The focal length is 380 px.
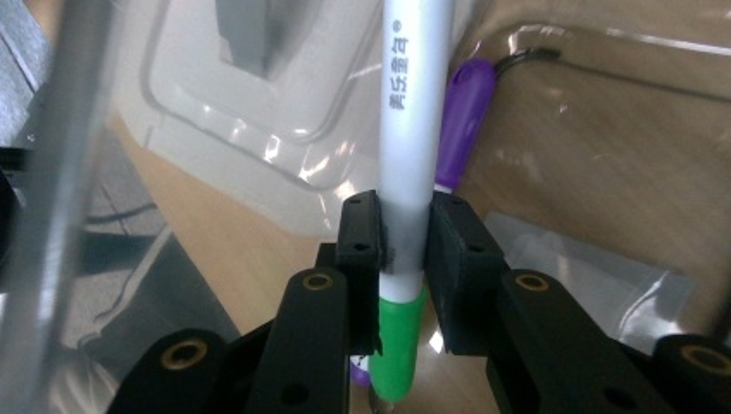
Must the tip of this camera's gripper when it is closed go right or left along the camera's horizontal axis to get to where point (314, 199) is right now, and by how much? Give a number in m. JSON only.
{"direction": "left", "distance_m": 0.031}

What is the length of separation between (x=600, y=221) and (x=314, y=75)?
129 mm

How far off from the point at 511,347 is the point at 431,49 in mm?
61

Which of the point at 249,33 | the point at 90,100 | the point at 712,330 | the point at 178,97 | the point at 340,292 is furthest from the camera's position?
the point at 90,100

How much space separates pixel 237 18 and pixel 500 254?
14.2 cm

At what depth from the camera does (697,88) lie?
12.6cm

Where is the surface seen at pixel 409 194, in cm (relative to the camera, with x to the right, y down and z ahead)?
(1.1, -0.3, 9.6)

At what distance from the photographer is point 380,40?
15.4 centimetres

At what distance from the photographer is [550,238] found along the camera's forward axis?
0.466ft

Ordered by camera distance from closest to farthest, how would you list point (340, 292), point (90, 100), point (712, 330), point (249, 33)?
1. point (340, 292)
2. point (712, 330)
3. point (249, 33)
4. point (90, 100)

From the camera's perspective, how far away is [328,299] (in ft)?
0.22

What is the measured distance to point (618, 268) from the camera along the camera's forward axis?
13.6 cm

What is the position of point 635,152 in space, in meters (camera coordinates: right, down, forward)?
(0.096, -0.019, 0.132)

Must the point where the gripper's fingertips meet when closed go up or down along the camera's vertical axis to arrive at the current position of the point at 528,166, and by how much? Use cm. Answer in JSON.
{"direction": "up", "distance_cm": 2.2}

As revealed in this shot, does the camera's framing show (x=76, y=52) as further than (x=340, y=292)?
Yes

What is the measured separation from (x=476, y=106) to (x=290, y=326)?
0.350ft

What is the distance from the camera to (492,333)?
0.08 metres

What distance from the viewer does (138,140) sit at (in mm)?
200

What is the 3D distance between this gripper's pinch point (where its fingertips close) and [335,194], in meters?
0.06

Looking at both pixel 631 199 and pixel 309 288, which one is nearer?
pixel 309 288

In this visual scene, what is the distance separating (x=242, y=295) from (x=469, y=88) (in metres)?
0.15

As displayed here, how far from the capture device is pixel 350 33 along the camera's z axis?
0.517 feet

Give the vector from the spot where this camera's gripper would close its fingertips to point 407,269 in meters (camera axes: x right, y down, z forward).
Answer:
(0.003, 0.011, -0.007)

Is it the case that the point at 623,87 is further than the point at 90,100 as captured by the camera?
No

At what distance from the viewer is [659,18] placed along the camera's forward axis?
12.8 centimetres

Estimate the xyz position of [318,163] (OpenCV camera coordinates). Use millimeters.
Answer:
(-21, -19, 167)

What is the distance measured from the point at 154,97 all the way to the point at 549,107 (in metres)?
0.19
